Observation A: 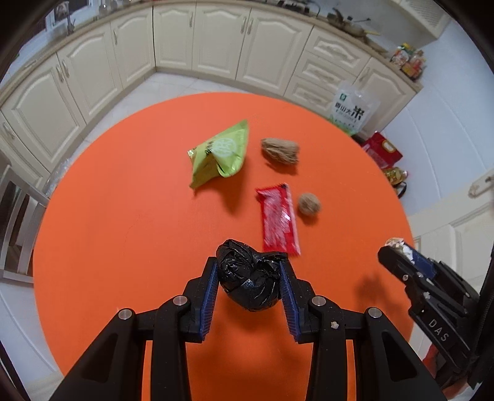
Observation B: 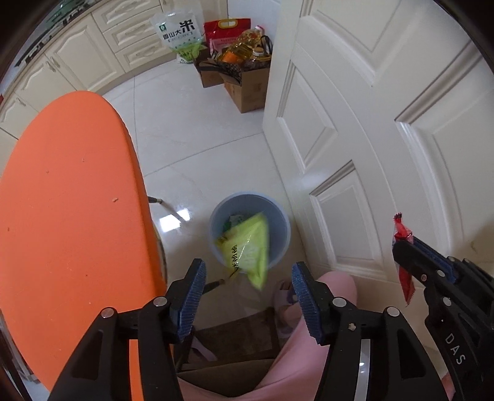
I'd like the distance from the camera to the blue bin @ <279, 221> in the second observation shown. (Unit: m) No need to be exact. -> 0.62
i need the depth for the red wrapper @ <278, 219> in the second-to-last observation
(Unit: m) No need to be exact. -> 0.20
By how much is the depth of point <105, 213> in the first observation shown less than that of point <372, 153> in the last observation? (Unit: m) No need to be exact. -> 0.08
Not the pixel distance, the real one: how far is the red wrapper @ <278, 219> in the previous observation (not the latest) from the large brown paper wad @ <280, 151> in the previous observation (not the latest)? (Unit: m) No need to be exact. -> 0.08
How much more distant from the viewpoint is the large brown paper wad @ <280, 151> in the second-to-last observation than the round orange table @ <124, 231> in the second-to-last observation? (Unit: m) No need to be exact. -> 0.04
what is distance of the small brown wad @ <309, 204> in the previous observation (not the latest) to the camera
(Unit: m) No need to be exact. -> 0.20
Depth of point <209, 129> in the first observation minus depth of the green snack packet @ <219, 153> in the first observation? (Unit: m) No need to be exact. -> 0.07
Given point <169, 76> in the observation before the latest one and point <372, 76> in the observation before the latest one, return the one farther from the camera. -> point <169, 76> in the observation before the latest one
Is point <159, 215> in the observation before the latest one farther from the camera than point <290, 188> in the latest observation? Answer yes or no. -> No.
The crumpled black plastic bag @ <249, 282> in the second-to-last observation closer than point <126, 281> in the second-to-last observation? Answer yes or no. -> Yes.
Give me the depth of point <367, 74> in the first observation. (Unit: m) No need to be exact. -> 0.81
